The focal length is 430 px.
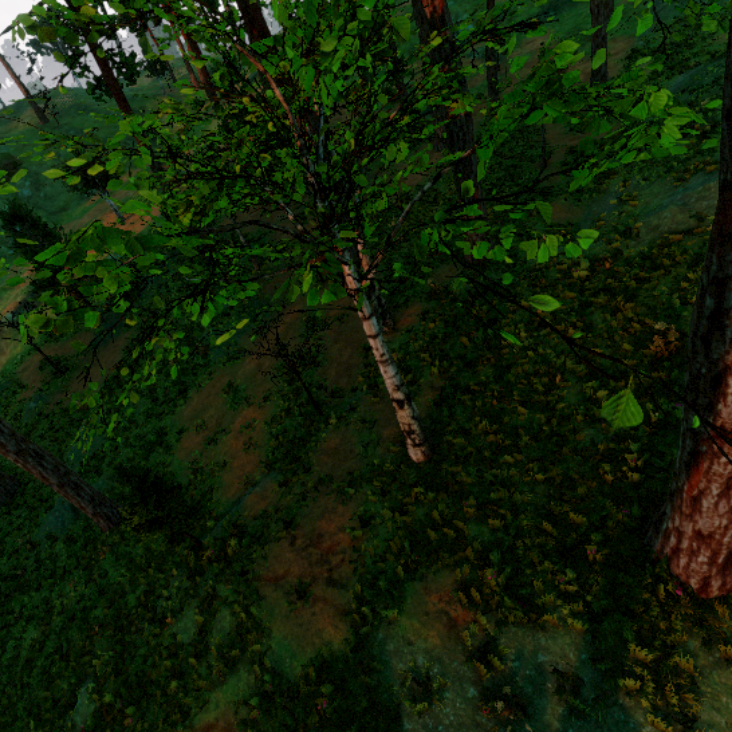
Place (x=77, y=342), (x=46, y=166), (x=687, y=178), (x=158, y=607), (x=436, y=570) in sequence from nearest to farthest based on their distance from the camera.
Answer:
(x=77, y=342) → (x=436, y=570) → (x=158, y=607) → (x=687, y=178) → (x=46, y=166)

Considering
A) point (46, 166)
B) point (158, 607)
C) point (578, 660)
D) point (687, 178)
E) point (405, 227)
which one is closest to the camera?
point (578, 660)

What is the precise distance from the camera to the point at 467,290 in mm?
15999

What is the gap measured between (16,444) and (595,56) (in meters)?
17.0

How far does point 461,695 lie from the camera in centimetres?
760

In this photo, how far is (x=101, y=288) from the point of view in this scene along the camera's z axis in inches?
240

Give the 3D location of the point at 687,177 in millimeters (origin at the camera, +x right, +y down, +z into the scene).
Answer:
(10014, -5925, 13813)

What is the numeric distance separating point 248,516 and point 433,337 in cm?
813

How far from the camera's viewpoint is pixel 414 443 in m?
10.7

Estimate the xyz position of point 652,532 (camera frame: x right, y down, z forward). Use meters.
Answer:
(4.58, 2.67, 7.23)

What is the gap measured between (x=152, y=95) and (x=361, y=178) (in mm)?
73092

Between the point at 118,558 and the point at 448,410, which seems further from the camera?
the point at 118,558

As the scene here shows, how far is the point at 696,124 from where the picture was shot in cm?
1693

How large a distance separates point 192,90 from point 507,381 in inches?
378

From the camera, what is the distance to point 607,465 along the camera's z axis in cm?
865

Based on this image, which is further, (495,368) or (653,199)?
(653,199)

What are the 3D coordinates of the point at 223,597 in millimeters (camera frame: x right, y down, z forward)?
(-3481, 5582, 10384)

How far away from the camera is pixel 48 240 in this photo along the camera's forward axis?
2584 centimetres

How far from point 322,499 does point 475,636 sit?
4.96 metres

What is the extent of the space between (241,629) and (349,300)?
13.1 metres

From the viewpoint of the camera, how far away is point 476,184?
1603cm

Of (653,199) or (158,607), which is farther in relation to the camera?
(653,199)

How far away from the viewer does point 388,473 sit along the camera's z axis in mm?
11169
